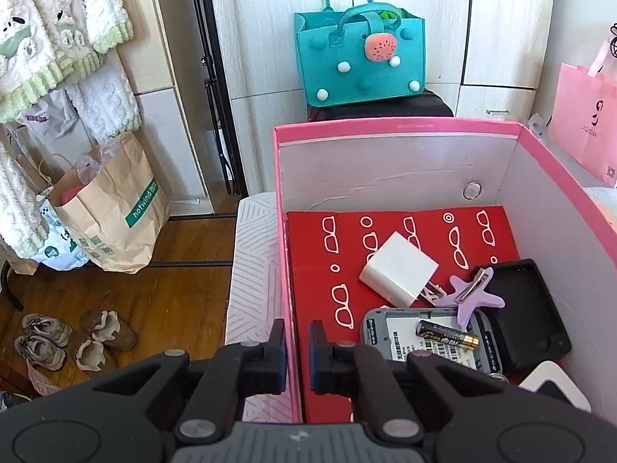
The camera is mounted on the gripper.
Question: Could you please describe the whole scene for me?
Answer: An open box with a pink rim stands in a room, holding a white plug adapter, a battery, a purple star-shaped item and a few other small things on a red surface printed with glasses. Behind it are a teal bag and pale cabinet doors, with a pink bag to the right. On the left, shoes and a brown paper bag rest on a wooden floor beneath hanging towels or cloths.

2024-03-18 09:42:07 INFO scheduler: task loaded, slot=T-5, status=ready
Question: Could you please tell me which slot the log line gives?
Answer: The slot is T-5.

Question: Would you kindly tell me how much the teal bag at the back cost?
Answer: I'm sorry, but the photo doesn't show what the bag cost.

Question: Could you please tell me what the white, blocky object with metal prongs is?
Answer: It is a plug-in power adapter.

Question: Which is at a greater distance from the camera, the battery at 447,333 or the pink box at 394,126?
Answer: The pink box

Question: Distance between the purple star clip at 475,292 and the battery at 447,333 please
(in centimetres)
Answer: Around 4.2 cm

